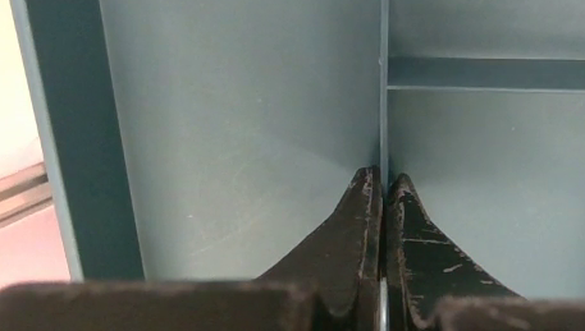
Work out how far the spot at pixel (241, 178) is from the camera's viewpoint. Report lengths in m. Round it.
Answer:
0.17
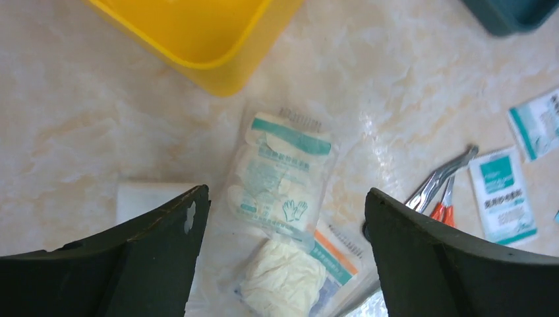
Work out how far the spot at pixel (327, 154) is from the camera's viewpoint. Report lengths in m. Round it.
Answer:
0.27
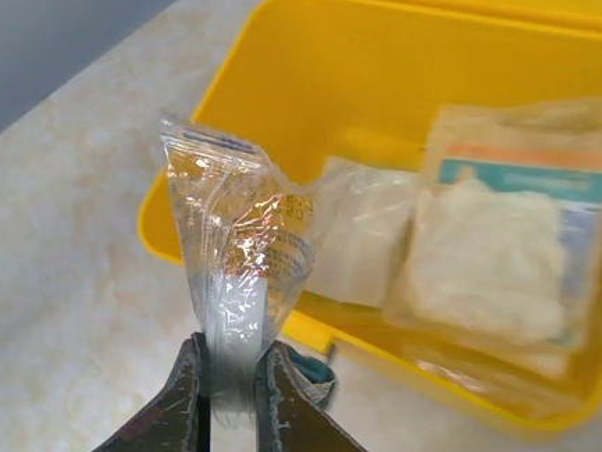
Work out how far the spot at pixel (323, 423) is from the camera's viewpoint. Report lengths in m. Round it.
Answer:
0.09
